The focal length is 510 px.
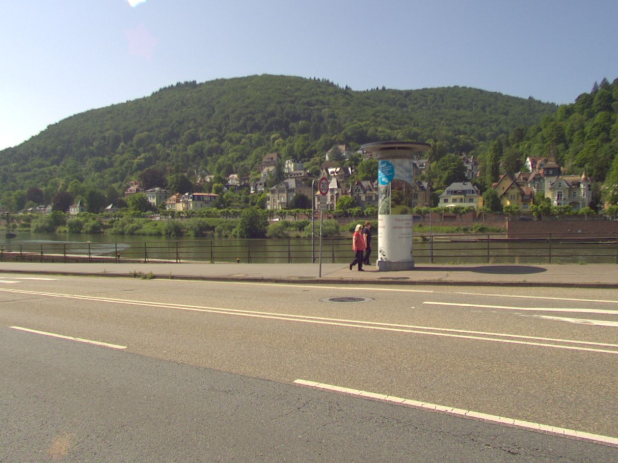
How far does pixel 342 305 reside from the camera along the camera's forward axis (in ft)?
35.8

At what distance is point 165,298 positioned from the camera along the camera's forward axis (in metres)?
12.6

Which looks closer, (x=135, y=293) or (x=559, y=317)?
(x=559, y=317)

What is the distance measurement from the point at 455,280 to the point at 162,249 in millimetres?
14926

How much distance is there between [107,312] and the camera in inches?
402

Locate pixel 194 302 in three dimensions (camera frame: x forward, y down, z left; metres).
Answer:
(11.65, 1.60, 2.64)

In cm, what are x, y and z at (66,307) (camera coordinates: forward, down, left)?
(1117, 165, 543)

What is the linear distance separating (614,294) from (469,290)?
10.4 feet

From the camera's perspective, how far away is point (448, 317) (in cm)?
909

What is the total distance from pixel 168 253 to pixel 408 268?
12.3 meters

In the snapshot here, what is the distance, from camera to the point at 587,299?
1141cm

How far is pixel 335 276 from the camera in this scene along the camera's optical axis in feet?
55.1

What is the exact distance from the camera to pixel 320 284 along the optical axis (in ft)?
52.1

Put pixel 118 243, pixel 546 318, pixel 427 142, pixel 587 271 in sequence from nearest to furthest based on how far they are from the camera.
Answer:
pixel 546 318 → pixel 587 271 → pixel 427 142 → pixel 118 243

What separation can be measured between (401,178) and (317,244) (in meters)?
5.21

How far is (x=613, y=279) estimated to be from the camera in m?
13.7

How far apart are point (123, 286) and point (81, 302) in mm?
4341

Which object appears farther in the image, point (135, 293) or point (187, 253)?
point (187, 253)

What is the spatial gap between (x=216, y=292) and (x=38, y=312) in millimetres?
4587

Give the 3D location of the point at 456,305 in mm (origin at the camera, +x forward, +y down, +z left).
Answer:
(10725, 1485, -3065)

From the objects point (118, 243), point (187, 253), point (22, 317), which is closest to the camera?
point (22, 317)

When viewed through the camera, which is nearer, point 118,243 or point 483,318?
point 483,318

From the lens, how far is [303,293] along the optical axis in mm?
13214
